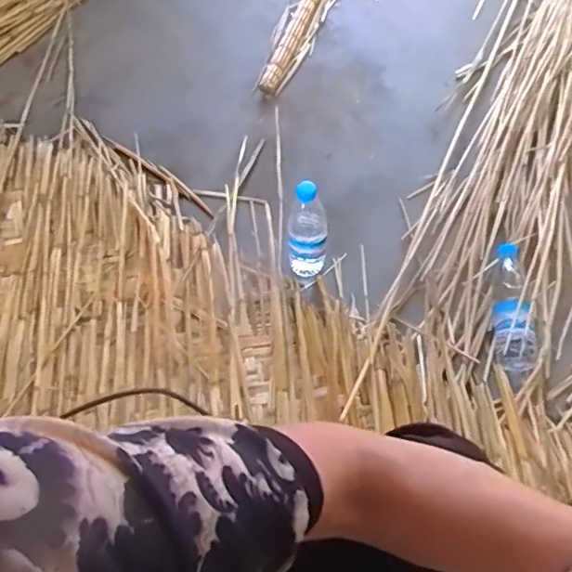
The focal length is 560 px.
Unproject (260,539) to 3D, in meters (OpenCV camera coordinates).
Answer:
(-0.011, 0.113, 0.248)

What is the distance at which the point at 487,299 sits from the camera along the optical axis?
98.9 cm

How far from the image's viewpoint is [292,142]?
3.997 feet

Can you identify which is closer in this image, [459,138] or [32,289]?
[32,289]

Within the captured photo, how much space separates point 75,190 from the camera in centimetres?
112.8

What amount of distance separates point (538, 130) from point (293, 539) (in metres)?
1.146

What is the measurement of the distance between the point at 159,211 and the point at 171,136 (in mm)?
225

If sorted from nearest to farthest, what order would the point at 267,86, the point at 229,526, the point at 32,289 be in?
the point at 229,526, the point at 32,289, the point at 267,86

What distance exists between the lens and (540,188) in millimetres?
1089

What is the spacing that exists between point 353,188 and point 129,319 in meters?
0.521

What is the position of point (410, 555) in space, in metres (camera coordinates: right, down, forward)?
(0.076, 0.165, 0.340)

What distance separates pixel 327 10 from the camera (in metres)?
1.476

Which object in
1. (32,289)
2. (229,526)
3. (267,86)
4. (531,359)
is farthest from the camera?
(267,86)

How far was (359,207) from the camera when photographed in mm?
1126

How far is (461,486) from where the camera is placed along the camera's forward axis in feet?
1.091

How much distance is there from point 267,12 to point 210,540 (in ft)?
4.803

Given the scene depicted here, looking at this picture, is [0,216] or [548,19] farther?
[548,19]

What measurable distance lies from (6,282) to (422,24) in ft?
3.959

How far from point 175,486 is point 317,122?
3.823ft

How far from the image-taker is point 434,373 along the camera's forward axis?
3.054 feet

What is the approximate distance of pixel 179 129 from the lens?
1.259 m

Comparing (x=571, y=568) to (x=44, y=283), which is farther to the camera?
(x=44, y=283)

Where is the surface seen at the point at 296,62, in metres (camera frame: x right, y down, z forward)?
(0.026, -0.551, 1.375)
